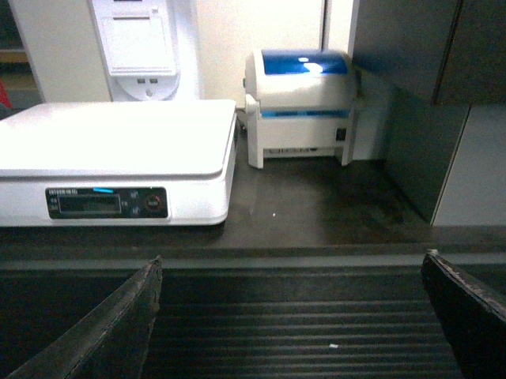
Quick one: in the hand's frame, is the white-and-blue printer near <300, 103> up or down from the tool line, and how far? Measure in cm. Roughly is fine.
5 down
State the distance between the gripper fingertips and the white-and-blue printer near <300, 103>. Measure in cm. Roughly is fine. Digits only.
41
